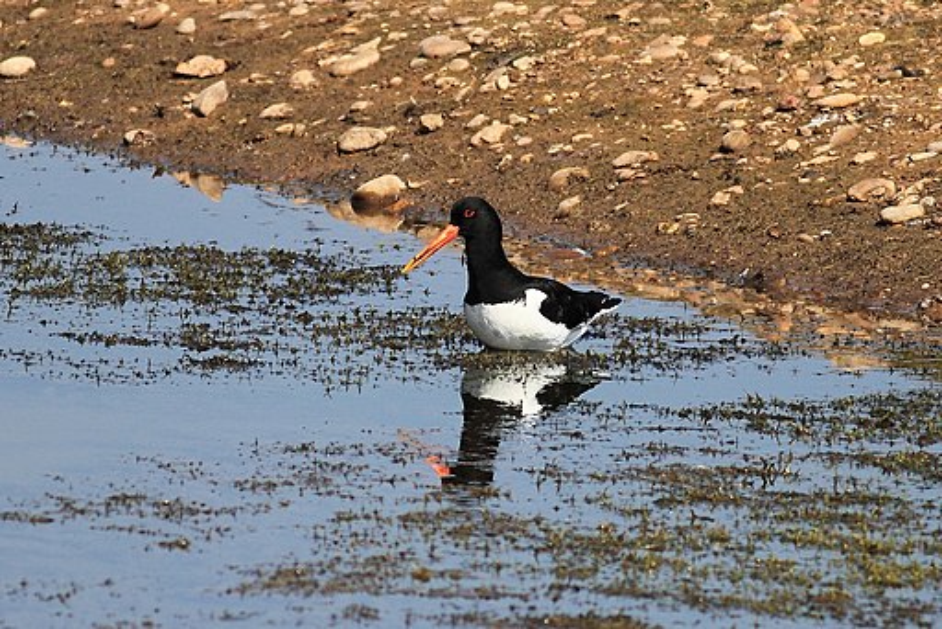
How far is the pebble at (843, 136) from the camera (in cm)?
2082.8
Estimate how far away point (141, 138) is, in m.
25.156
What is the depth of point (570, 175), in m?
21.344
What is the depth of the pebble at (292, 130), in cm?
2421.9
